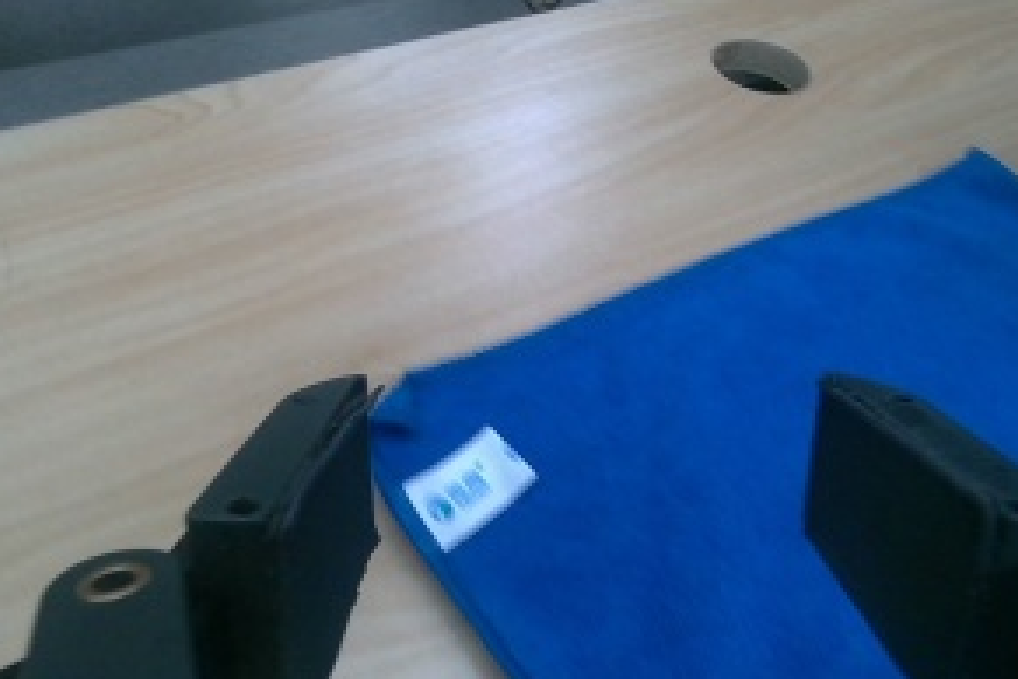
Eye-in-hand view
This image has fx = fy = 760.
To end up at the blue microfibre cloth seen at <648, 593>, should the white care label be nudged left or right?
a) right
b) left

a) right

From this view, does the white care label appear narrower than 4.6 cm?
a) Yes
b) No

a) Yes

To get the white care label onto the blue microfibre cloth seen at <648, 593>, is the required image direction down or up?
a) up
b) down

b) down

